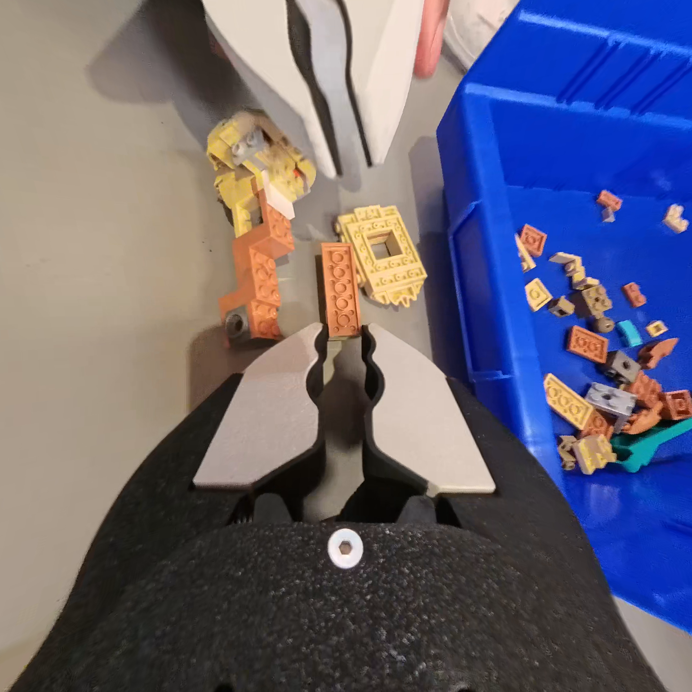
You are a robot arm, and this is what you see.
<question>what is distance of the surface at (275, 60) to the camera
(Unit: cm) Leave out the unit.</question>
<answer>8.6</answer>
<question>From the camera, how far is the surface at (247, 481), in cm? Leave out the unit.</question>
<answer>6.4</answer>
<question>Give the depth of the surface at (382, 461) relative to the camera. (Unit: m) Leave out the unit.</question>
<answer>0.069</answer>
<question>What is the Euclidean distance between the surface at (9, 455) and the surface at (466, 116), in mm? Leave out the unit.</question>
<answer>247</answer>
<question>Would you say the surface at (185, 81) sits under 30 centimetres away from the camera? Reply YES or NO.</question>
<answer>YES.</answer>
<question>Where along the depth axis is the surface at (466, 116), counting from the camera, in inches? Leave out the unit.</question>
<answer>5.4</answer>
